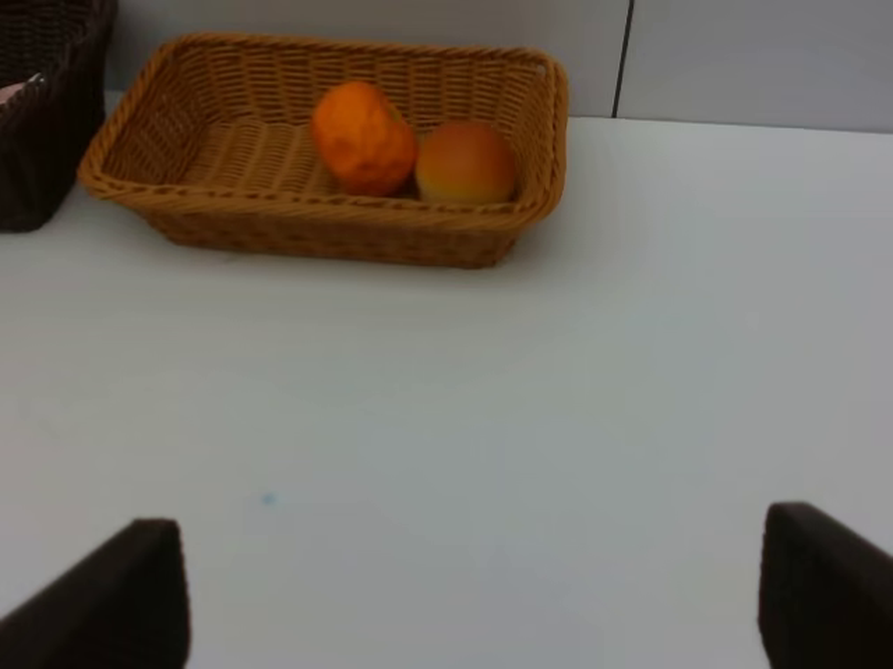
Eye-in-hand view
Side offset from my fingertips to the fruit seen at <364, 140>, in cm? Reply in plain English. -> The left/right displacement of the fruit seen at <364, 140> relative to the tool tip is 5.0 cm left.
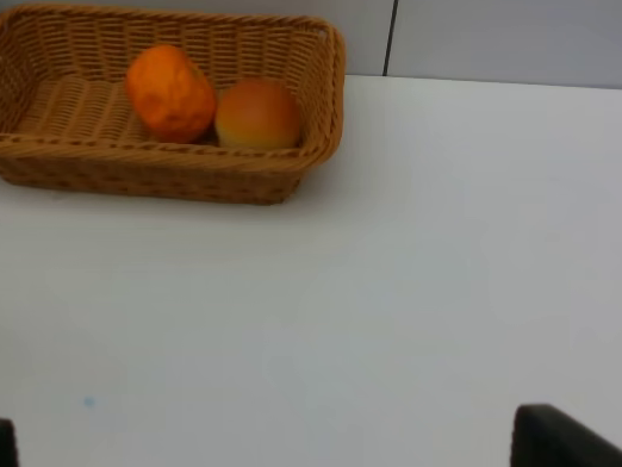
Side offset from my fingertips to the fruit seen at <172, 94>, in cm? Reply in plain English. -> The left/right displacement of the fruit seen at <172, 94> relative to the tool tip is 5.0 cm left.
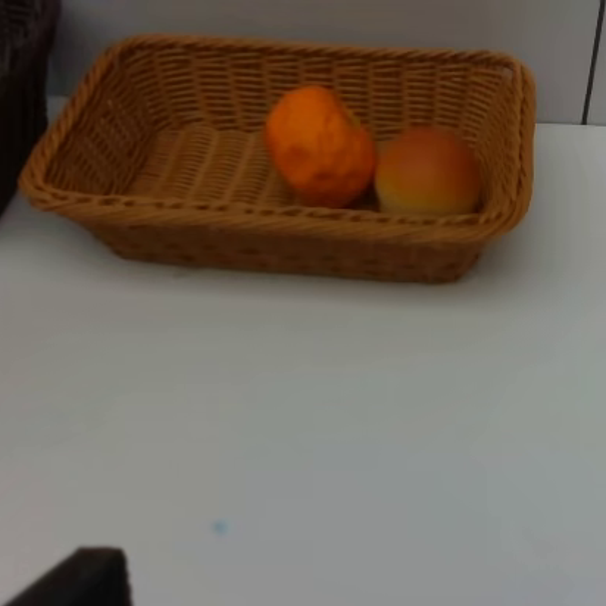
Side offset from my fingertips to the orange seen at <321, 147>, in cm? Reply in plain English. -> The left/right displacement of the orange seen at <321, 147> relative to the tool tip is 5.0 cm left.
